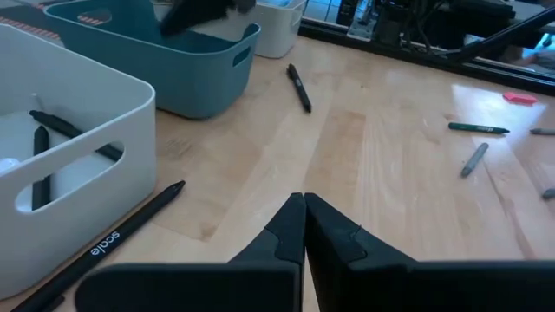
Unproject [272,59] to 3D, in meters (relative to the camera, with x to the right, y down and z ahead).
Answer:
(-0.012, -0.169, 0.476)

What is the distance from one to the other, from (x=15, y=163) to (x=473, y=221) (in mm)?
386

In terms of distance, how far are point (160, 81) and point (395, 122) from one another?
282 millimetres

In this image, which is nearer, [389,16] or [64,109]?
[64,109]

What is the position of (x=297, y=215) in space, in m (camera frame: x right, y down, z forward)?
(0.005, 0.017, 0.084)

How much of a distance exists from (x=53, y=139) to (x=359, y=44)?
0.541 meters

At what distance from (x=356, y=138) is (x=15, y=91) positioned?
1.124 feet

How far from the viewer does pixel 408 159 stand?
0.304 meters

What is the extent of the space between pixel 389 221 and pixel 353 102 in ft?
0.679

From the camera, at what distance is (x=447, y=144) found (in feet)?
1.115

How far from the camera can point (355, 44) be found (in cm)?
58.1

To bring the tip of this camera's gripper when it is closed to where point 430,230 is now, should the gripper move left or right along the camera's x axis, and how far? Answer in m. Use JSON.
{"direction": "right", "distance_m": 0.114}

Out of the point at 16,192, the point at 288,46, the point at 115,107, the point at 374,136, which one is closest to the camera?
the point at 16,192

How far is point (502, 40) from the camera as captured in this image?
0.508 metres

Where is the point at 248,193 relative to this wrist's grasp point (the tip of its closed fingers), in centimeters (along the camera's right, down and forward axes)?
(-3.6, 1.0, 12.4)

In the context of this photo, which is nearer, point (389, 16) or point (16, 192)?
point (16, 192)

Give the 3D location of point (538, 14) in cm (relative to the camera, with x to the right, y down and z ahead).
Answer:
(44.3, -24.8, 47.8)

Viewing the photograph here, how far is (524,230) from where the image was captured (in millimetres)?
245

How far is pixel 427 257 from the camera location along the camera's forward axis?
0.682 ft

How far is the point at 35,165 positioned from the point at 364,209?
218mm

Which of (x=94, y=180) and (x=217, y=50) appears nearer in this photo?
(x=94, y=180)

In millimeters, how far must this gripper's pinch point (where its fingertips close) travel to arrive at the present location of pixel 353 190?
156

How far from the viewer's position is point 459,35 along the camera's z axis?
0.828m

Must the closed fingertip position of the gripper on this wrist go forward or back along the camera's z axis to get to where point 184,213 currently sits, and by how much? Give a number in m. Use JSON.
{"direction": "forward", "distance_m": 0.099}

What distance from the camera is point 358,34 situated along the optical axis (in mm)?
592

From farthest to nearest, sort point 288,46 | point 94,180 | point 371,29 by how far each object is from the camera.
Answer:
point 371,29 > point 288,46 > point 94,180

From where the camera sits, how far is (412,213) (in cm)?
24.2
